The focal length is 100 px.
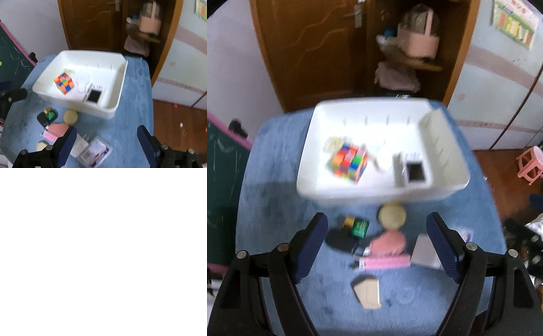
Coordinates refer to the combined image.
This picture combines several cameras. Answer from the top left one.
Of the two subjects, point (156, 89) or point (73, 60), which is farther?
point (156, 89)

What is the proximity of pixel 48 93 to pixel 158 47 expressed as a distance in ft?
2.673

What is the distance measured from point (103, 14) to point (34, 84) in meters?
1.144

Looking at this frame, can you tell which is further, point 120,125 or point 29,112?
point 29,112

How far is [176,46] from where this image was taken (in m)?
0.540

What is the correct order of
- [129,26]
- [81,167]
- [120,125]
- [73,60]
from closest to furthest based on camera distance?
[81,167], [120,125], [73,60], [129,26]

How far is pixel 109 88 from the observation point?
377 mm

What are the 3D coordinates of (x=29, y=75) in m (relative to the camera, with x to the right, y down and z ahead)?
(-0.444, -0.071, 0.478)

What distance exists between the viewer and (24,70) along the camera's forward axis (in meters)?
0.557

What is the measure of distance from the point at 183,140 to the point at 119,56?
1124 millimetres

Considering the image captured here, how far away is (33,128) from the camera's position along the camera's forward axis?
27.8 cm

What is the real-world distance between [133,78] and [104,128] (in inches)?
9.23

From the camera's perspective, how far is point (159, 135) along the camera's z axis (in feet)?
2.562

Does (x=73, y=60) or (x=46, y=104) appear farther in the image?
(x=73, y=60)

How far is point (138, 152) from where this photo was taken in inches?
8.69

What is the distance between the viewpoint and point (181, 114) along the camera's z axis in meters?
0.905

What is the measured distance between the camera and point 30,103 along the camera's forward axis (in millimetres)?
352

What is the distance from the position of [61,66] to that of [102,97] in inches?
10.06

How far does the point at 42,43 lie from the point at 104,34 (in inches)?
31.08

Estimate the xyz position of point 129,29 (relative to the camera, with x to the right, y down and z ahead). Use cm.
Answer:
(20.6, -46.5, 73.3)

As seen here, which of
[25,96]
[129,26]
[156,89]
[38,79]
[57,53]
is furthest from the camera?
[57,53]

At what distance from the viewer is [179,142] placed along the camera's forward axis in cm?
69.2

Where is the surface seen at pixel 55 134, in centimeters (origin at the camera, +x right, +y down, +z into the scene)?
(-15.1, 14.7, 25.1)
